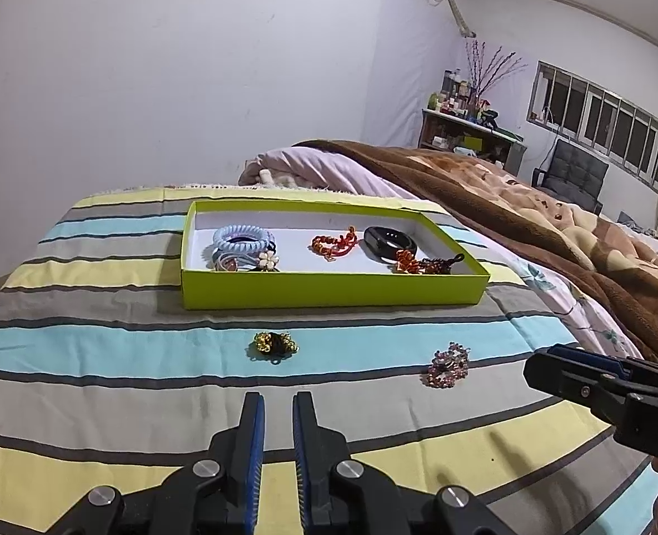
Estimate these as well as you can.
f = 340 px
[INFO] nearer item, the point at (253,82) vs the point at (26,286): the point at (26,286)
[INFO] pixel of the shallow lime-green box: (330,287)
[INFO] range the point at (437,239) to the point at (112,206): 420mm
[INFO] pink beaded hair clip position in the image: (448,365)
[INFO] pixel of the striped cloth: (75,414)
